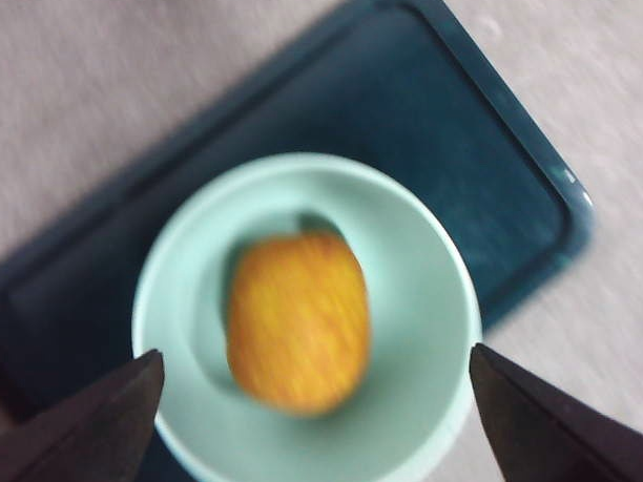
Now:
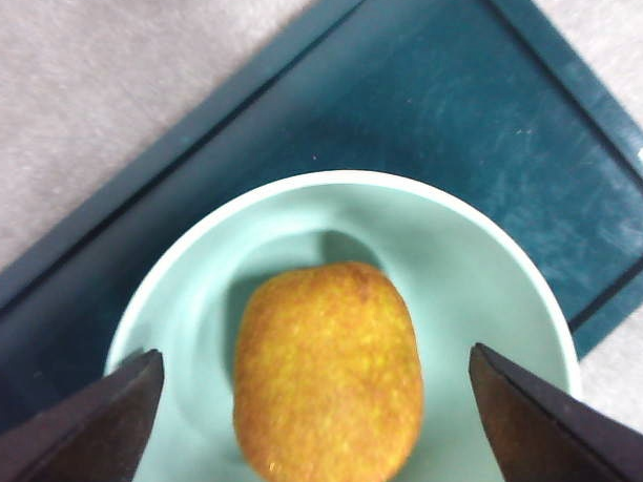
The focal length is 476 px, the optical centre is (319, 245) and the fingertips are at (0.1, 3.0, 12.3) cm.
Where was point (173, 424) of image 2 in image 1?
[178, 354]
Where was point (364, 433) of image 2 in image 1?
[326, 358]
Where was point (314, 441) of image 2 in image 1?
[288, 362]
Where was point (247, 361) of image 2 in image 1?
[239, 303]
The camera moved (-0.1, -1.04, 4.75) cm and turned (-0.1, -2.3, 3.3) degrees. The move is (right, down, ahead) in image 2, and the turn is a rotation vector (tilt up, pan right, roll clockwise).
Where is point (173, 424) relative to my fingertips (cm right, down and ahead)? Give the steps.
In image 1: (178, 354)
Lens distortion: small
Corrected for the turn = (178, 354) rotated by (0.1, 2.3, -3.3) degrees = (205, 359)
Shift in y = 359 − 424 = -65 px
Pixels from centre = 359 − 245 = 114 px
Depth = (focal length × move down − pixels from centre × move ahead) ÷ shift = (476 × (-1.04) − 114 × 4.75) ÷ (-65) = (-495.04 − 541.5) ÷ (-65) = -1036.54 ÷ (-65) = 15.9 cm
Right of the camera = (x − centre x) × depth ÷ focal length = (173 − 319) × 15.9 ÷ 476 = -4.9 cm
Down from the camera = (y − centre y) × depth ÷ focal length = (424 − 245) × 15.9 ÷ 476 = 6.0 cm
From the fingertips = (right, down, depth) − fingertips = (-4.9, 6.0, 15.9) − (0.1, 3.0, 12.3) = (-5.0, 3.0, 3.6) cm
Would closing now pinch that exact spot? no
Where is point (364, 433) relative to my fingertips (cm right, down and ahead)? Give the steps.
In image 1: (326, 358)
Lens distortion: small
Corrected for the turn = (326, 358) rotated by (0.1, 2.3, -3.3) degrees = (352, 356)
Shift in y = 356 − 433 = -77 px
Pixels from centre = 356 − 245 = 111 px
Depth = (focal length × move down − pixels from centre × move ahead) ÷ shift = (476 × (-1.04) − 111 × 4.75) ÷ (-77) = (-495.04 − 527.25) ÷ (-77) = -1022.29 ÷ (-77) = 13.3 cm
Right of the camera = (x − centre x) × depth ÷ focal length = (364 − 319) × 13.3 ÷ 476 = 1.3 cm
Down from the camera = (y − centre y) × depth ÷ focal length = (433 − 245) × 13.3 ÷ 476 = 5.3 cm
From the fingertips = (right, down, depth) − fingertips = (1.3, 5.3, 13.3) − (0.1, 3.0, 12.3) = (1.2, 2.3, 1.0) cm
Would closing now pinch that exact spot? no
